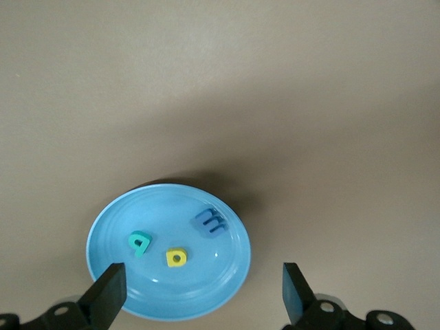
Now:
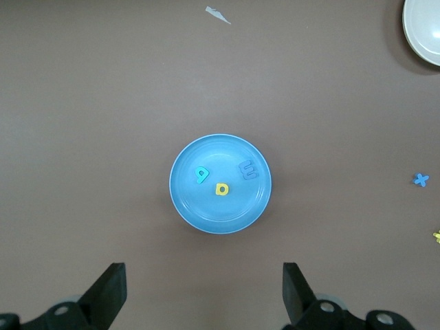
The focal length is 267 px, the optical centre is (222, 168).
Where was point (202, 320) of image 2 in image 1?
out of view
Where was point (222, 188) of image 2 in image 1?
[176, 256]
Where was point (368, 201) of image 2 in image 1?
[396, 227]
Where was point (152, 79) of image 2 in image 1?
[9, 108]
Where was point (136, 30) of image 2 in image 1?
out of view
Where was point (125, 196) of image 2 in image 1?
[33, 292]
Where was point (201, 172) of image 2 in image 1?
[137, 241]
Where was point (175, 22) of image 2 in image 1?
out of view
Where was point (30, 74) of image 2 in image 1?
out of view
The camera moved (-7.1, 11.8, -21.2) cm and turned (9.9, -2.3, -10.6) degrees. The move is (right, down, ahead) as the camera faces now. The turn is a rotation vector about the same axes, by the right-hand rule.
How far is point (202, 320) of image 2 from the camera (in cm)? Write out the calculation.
Same point in image 1: out of view, so can't triangulate
Depth by eye ≈ 57.7 cm
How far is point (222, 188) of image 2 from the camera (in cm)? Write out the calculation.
Same point in image 1: (176, 256)
Lens distortion: small
With the camera's turn undone = (176, 256) rotated by (-9.9, 2.3, 10.6) degrees = (163, 300)
Parallax in y = 300 - 188 = 112 px
Pixels from centre = 300 - 168 = 132 px
Depth = (focal length * move down - pixels from centre * move ahead) / parallax = (267 * 11.8 - 132 * (-21.2)) / 112 = (3150.6 - (-2798.4)) / 112 = 5949 / 112 = 53.1 cm
